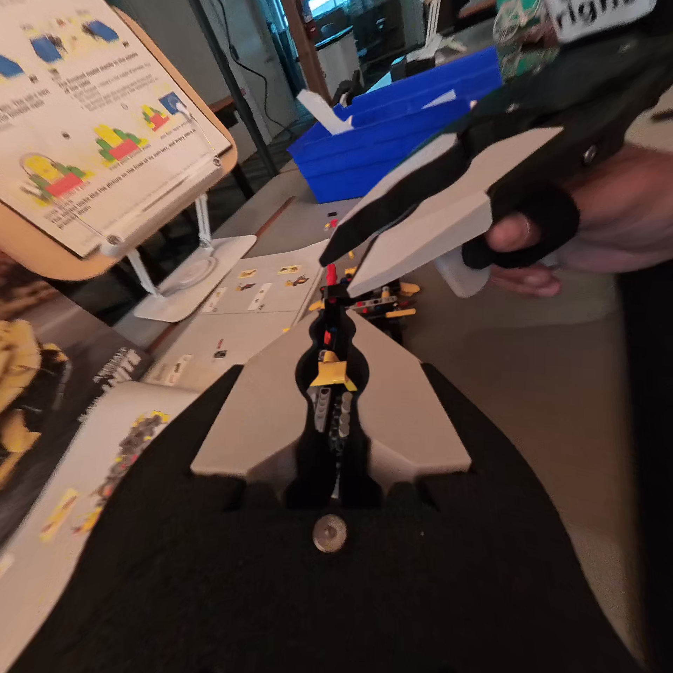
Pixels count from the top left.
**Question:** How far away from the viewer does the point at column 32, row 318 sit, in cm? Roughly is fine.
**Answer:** around 29 centimeters

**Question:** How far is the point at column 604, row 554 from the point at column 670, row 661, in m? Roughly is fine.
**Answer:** around 0.03 meters

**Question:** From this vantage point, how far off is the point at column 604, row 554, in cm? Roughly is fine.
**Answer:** around 13 centimeters

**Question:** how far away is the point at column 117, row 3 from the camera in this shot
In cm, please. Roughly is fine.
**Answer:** around 303 centimeters

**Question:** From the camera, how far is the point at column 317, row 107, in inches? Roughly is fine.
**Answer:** around 15 inches

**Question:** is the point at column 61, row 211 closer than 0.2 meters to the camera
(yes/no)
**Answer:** no

